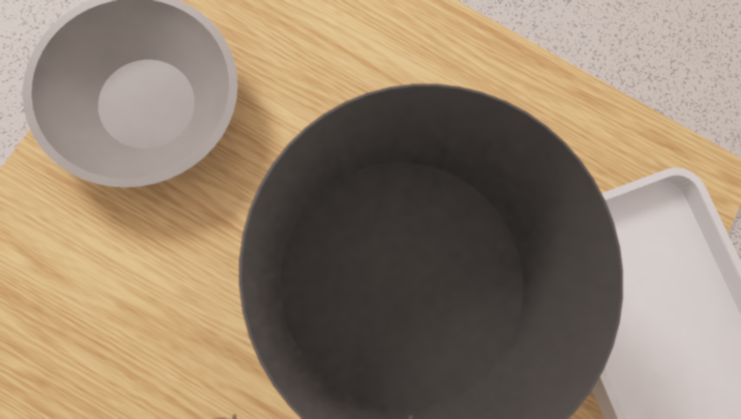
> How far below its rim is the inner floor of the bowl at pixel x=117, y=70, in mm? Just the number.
23
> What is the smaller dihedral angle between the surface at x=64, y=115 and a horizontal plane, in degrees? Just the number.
45
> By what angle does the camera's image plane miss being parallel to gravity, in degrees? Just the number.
78
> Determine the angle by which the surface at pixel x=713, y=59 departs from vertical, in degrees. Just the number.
90
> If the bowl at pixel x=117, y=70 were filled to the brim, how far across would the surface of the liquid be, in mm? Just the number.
93
